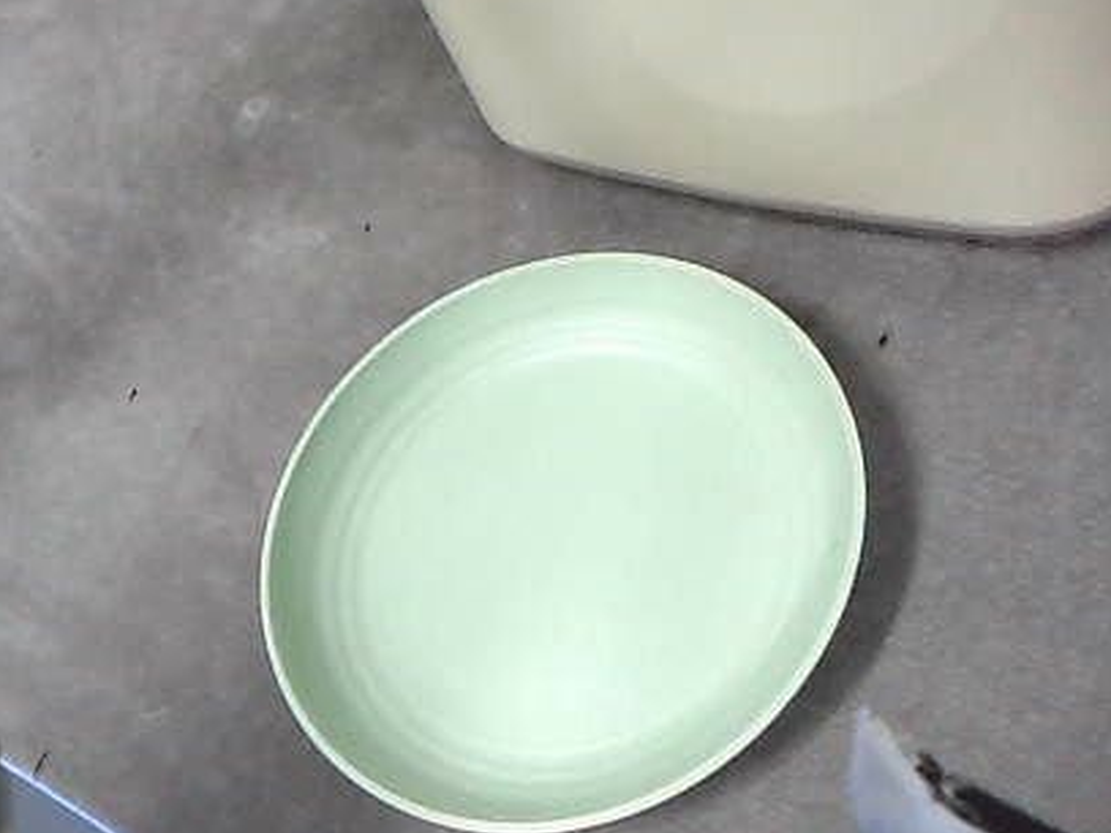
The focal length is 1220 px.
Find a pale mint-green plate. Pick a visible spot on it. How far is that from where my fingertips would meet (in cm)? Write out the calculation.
Where the fingertips would meet: at (442, 769), depth ≈ 13.4 cm
Pale mint-green plate: at (371, 567), depth ≈ 42.7 cm
Ahead = object depth - fingertip depth = 42.7 - 13.4 = 29.3 cm
Right of the fingertips ≈ -2.5 cm
Down from the fingertips ≈ -1.4 cm
Straight-line distance = sqrt(ahead^2 + right^2 + down^2) = sqrt(29.3^2 + (-2.5)^2 + (-1.4)^2) = 29.4 cm
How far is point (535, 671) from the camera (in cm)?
38.9
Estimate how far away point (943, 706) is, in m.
0.339
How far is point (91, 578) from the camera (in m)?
0.485
